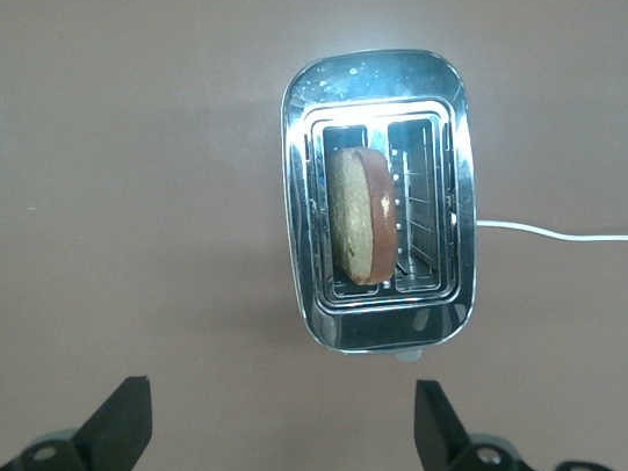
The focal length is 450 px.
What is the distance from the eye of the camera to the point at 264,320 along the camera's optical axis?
0.567m

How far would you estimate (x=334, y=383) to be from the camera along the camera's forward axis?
57.9cm

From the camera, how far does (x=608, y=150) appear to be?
53.6 centimetres

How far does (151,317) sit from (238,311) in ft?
0.360

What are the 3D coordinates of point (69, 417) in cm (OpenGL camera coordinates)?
(-31.7, -23.5, -58.4)

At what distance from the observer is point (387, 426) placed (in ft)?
1.929

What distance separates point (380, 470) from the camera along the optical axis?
1.958 ft

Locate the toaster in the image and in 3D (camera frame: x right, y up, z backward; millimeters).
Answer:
(389, 325), at (63, -75, -376)

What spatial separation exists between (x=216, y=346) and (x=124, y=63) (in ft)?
1.180

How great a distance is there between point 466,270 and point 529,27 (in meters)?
0.336

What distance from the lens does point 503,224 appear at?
21.58 inches

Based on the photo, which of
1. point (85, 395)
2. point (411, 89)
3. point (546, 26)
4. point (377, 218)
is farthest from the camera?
point (85, 395)

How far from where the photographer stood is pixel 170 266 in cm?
55.6

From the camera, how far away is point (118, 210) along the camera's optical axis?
0.546 m

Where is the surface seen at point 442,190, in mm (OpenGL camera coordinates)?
(106, 37, -367)

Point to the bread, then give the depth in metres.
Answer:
[361,214], 0.331 metres

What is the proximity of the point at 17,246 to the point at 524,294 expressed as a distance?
0.632m

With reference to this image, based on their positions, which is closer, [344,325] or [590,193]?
[344,325]

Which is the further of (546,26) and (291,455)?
(291,455)
